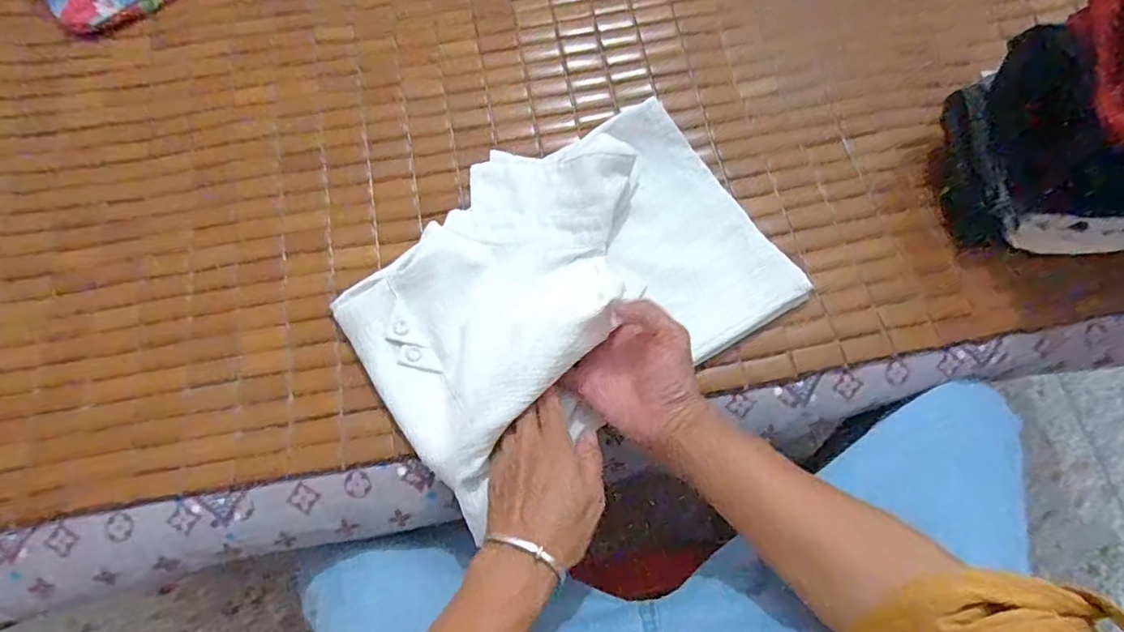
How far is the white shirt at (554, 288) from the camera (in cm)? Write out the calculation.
Edges: (396, 424), (722, 184)
Actual size ≈ 32.9 cm
Size in pixels = sqrt((722 - 396)^2 + (424 - 184)^2) = 405 px
Focal length ≈ 600 px
Depth = focal length * actual size / size in pixels = 600 * 32.9 / 405 = 48.7 cm
